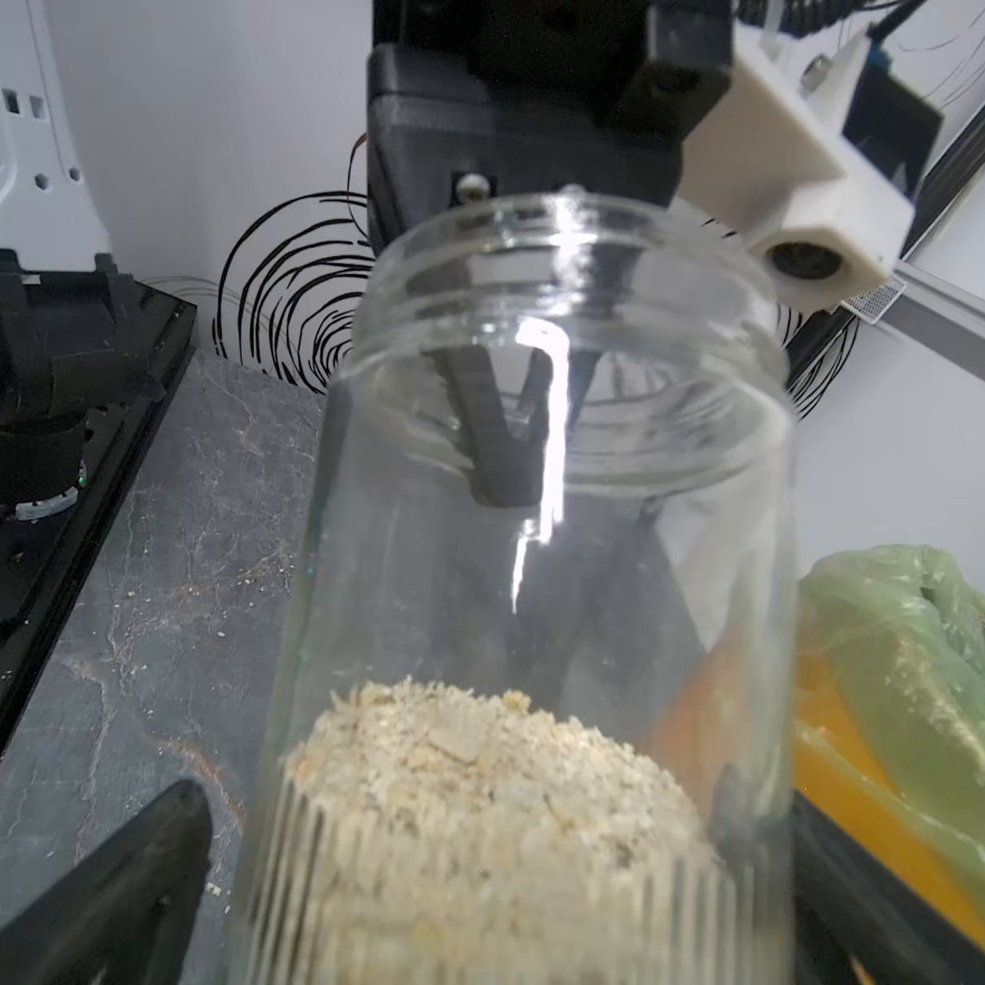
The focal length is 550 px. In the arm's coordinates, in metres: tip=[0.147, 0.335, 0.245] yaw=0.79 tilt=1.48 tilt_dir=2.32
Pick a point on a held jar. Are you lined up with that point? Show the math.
Held jar: pixel (543, 512)
Spot straight below the gripper: (483, 803)
Offset right in the picture ≈ -0.021 m (measured parallel to the ground, though from here the point appears right of the landing spot)
Offset up in the picture ≈ 0.000 m
Picture right, in the arm's axes = (cos(yaw), sin(yaw)) = (cos(0.79), sin(0.79)) = (0.704, 0.710)
Picture up, in the arm's axes = (-sin(yaw), cos(yaw)) = (-0.710, 0.704)
Move = offset right × picture right + offset up × picture up = -0.021 × (0.704, 0.710) + 0.000 × (-0.710, 0.704) = (-0.015, -0.015) m
Goal = tip + move = (0.147, 0.335) + (-0.015, -0.015) = (0.132, 0.320) m
Distance to move = √((-0.015)² + (-0.015)²) = 0.021 m
Lined up (within 0.02 m)? 0.021 ≥ 0.02, so no
